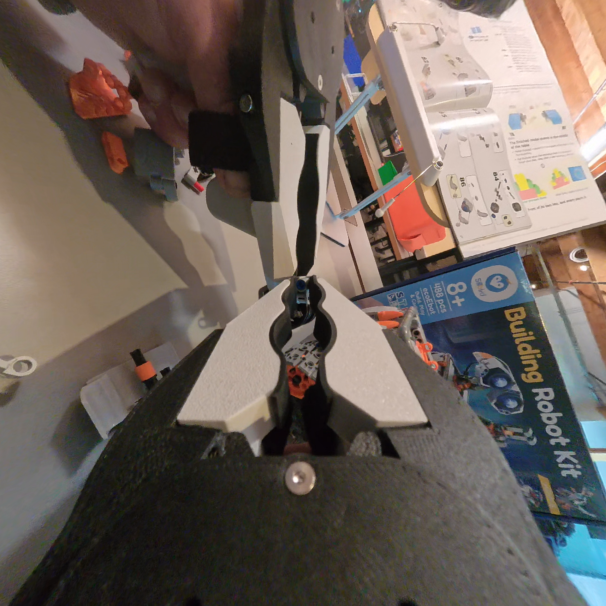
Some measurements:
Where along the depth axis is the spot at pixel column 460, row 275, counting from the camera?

32.6 centimeters.

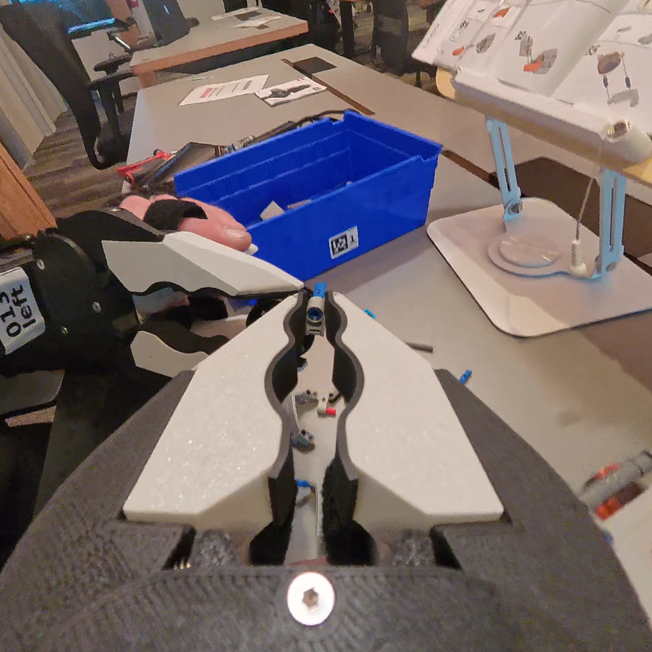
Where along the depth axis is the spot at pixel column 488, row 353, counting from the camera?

36.4 centimeters.

